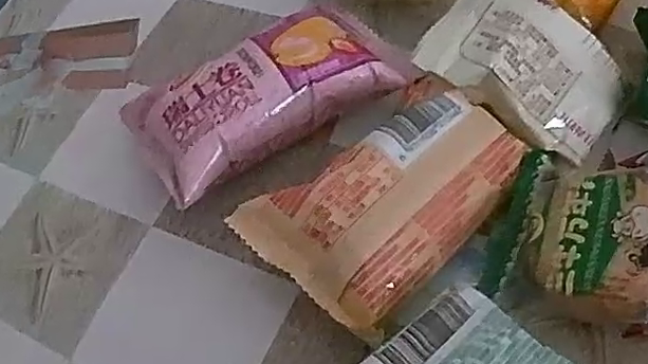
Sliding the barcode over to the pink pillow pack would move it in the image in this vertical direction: up.
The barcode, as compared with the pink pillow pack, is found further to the right in the image.
